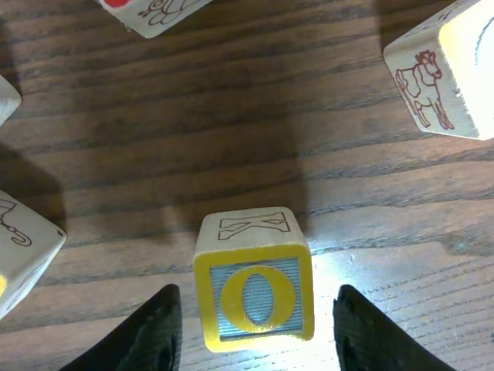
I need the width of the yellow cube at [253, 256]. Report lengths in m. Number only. 0.029
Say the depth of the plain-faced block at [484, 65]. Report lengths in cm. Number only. 7.6
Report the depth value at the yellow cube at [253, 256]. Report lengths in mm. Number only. 84
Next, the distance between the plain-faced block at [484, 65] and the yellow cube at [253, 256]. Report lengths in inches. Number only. 2.7
